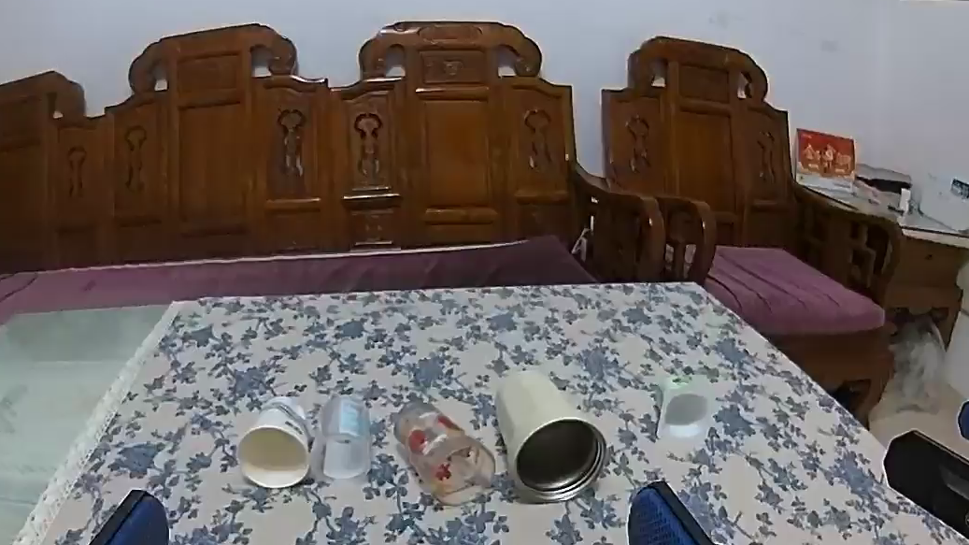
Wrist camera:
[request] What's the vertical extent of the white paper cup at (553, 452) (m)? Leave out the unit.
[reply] 0.088
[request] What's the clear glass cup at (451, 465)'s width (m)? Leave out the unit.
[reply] 0.057
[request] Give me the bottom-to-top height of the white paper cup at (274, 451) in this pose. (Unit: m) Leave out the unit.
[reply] 0.064
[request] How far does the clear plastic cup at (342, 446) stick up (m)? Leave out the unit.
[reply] 0.057
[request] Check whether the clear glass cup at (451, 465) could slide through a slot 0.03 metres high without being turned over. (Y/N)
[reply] N.
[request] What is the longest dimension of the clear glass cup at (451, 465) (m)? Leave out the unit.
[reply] 0.113
